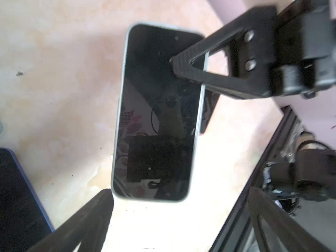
[request] In the end effector frame, what up/down move lines me up with the phone at <156, 116>?
A. 2.7 cm down
B. 2.7 cm up
[reply] B.
[request] does the tool need to go right to center on the phone at <156, 116>
A. No
B. Yes
[reply] A.
